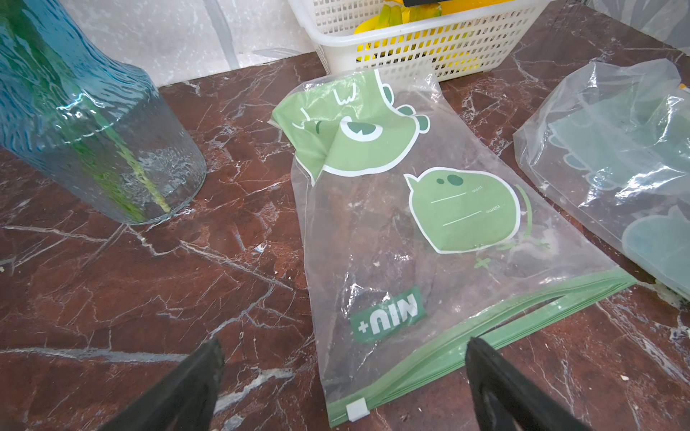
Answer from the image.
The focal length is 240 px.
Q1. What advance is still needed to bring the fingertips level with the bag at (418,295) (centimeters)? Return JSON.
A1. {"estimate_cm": 10}

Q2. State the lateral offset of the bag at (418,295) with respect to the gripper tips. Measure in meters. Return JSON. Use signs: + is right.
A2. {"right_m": 0.07}

